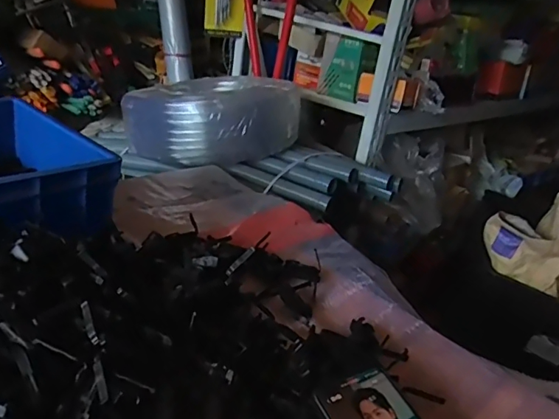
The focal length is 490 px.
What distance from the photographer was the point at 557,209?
115.0 cm

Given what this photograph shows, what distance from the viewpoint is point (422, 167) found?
1283 millimetres

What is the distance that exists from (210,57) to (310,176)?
1.37 meters

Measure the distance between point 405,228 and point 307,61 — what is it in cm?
50.5

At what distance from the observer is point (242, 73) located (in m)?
1.33

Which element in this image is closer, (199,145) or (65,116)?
(199,145)

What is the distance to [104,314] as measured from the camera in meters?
0.39

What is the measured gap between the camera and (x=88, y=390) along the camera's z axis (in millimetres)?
322

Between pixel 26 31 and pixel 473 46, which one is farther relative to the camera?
pixel 26 31

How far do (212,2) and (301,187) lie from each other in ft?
2.05

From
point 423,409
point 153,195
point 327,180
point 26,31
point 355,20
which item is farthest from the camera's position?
point 26,31

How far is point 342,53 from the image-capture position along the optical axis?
3.753 ft

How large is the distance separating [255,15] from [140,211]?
786 millimetres

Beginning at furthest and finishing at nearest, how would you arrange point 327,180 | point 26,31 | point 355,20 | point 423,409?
point 26,31 → point 355,20 → point 327,180 → point 423,409

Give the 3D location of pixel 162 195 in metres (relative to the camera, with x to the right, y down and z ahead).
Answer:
(-0.184, -0.021, 0.774)

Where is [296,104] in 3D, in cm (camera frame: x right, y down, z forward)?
(3.6, -21.8, 102.0)

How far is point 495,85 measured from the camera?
1499 millimetres

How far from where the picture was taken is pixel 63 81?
174.7 centimetres

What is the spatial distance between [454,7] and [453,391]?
44.42 inches

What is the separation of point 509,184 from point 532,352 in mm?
790

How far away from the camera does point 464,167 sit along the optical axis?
4.900 feet

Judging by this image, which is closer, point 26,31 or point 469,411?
point 469,411

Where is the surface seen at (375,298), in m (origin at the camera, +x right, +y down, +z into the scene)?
(0.118, 0.109, 0.605)
